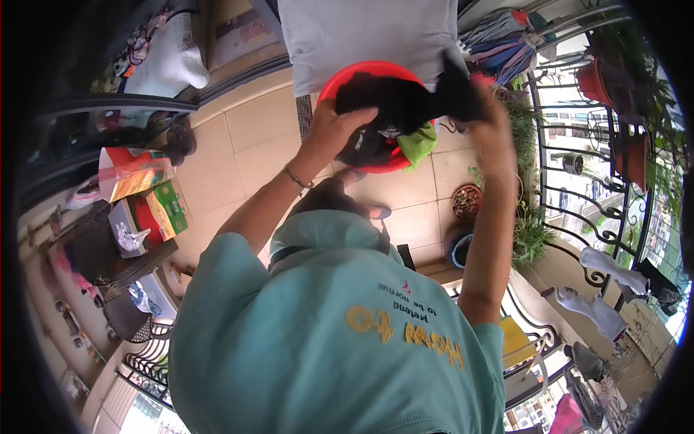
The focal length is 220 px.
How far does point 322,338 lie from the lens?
6.39 inches

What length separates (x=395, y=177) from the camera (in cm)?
132.9

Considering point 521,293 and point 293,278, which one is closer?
point 293,278

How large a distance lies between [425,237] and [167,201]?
2.028m

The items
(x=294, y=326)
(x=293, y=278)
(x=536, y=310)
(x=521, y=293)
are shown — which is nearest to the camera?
(x=294, y=326)

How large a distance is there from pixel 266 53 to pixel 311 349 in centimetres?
144.8

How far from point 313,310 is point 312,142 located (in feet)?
0.639

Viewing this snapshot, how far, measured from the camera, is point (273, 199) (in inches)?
11.15

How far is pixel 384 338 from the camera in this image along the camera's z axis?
0.182 meters

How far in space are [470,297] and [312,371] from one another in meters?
0.311

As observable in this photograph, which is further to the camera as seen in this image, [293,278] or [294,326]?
[293,278]

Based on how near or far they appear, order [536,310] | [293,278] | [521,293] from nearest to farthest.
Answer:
[293,278] < [536,310] < [521,293]

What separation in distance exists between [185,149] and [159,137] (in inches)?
12.42

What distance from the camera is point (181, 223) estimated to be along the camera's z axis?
4.506ft

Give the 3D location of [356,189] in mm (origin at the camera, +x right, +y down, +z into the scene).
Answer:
(-8, -209, 1365)

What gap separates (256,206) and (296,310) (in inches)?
6.73

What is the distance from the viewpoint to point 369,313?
20.4cm

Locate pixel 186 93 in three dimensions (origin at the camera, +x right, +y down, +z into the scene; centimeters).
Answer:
(-110.7, -83.7, 92.0)

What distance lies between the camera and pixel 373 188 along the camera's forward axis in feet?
4.438

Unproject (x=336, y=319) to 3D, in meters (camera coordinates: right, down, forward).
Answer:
(-0.019, 0.084, 0.183)

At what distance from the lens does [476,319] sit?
1.071 feet

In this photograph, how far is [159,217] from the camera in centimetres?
124.7
